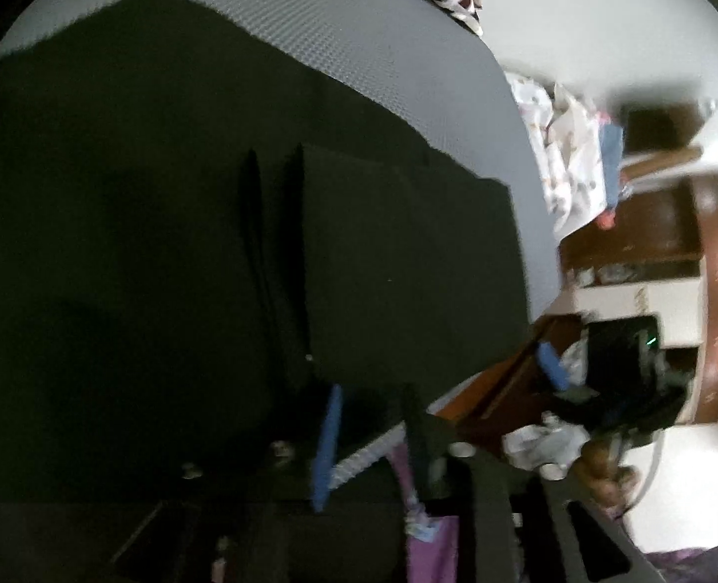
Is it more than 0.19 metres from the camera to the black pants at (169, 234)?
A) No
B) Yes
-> A)
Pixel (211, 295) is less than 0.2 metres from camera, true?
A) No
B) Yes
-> B)
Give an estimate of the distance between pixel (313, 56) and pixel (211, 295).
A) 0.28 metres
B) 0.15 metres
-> B)
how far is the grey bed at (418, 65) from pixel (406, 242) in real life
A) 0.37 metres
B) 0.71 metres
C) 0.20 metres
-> C)
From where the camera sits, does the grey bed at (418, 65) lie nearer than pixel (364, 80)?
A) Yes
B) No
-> B)
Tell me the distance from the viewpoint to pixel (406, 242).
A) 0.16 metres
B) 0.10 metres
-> A)
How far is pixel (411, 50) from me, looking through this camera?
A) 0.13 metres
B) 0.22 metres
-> B)
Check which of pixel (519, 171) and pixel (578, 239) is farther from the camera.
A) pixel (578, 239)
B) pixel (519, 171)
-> A)
